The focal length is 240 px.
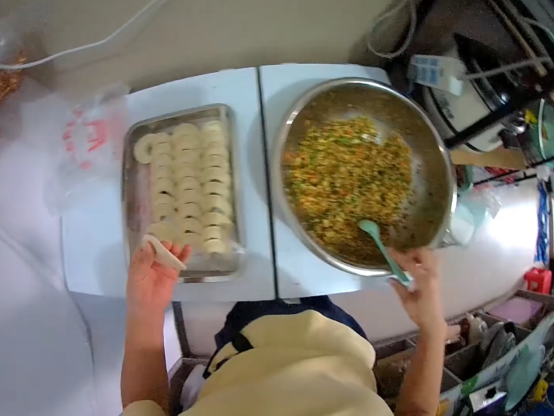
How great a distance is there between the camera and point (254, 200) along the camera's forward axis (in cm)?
48.2

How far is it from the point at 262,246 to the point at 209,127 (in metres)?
0.270

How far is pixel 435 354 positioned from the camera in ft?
0.881

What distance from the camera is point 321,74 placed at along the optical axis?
512 mm

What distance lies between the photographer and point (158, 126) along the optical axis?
1.504ft

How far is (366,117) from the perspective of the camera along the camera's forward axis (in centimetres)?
47.8

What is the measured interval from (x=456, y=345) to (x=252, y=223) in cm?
158.3

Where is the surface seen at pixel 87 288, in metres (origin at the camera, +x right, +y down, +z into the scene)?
(-0.530, 0.222, 0.490)

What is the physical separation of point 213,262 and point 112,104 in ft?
1.605

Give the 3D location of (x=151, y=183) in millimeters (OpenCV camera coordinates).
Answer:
(-269, -55, 467)

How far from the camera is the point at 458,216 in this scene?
1.111 metres

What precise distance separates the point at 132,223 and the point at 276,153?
0.349m

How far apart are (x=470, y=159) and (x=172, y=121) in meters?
0.718

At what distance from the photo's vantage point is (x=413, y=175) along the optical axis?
18.16 inches

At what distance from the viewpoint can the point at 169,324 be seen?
1.134 metres

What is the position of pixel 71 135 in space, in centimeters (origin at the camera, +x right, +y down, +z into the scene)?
(-52.9, -19.9, 43.2)

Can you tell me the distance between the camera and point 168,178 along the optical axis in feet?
1.537
